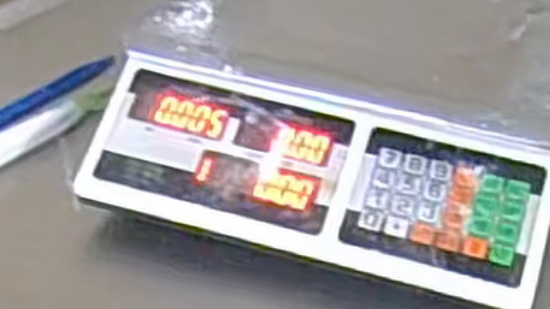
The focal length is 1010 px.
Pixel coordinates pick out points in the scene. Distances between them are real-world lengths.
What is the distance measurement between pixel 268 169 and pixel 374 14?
0.486 ft

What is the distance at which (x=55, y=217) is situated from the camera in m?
0.76

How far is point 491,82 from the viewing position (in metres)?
0.68

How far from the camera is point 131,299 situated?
76.1 centimetres

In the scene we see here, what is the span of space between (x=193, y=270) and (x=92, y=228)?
0.08m

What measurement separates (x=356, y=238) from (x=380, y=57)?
0.13 metres

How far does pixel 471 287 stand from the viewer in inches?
25.25

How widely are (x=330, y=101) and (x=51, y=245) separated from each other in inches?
9.19

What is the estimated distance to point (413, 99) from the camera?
0.68 meters

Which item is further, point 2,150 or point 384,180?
point 2,150

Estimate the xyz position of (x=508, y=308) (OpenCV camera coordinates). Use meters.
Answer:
(0.149, 0.099, 0.633)

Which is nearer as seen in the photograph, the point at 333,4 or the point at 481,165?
the point at 481,165

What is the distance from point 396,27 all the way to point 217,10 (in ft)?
0.43

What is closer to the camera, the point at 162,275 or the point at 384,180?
the point at 384,180

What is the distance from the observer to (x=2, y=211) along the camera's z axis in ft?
2.47

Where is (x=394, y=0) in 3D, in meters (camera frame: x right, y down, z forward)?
(0.091, -0.117, 0.759)

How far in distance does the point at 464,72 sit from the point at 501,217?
0.11 m

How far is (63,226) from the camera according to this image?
2.494 feet

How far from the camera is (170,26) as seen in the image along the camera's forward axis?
28.93 inches

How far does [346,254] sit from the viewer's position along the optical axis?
65.7cm

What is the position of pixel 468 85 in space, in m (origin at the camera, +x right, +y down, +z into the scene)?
(0.132, -0.047, 0.680)
